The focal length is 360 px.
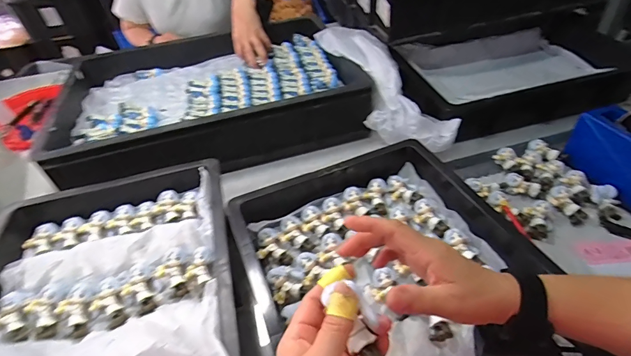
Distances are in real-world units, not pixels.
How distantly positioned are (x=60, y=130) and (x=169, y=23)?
0.624 metres

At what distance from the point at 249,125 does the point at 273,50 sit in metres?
0.277

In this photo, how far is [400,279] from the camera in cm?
43.8

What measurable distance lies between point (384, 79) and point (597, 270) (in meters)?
0.421

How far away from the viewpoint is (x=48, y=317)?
44.6 centimetres

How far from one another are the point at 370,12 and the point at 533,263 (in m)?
0.620

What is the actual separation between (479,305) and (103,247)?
0.477m

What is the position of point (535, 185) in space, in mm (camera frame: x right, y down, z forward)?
(321, 10, 523)

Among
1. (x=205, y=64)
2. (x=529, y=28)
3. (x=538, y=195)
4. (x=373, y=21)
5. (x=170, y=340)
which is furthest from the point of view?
(x=205, y=64)

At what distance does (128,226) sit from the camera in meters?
0.551

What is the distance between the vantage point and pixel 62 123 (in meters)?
0.688

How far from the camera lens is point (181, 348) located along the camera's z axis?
335mm

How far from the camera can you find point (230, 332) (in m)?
0.361

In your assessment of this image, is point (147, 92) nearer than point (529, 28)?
No

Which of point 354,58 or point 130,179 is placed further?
point 354,58

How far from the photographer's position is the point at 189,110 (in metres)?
0.717

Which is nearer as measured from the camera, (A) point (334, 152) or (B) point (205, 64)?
(A) point (334, 152)

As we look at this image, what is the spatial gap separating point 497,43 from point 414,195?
0.394 meters

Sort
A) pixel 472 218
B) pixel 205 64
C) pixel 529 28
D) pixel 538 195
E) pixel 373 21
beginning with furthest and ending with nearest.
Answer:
1. pixel 205 64
2. pixel 373 21
3. pixel 529 28
4. pixel 538 195
5. pixel 472 218

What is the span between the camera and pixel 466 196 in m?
0.463

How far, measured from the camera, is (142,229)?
54.3 centimetres

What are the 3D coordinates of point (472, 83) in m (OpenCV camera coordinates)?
(0.310, -0.187, 0.712)

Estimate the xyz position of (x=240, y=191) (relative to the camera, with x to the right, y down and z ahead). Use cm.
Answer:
(-13.7, 2.5, 67.3)
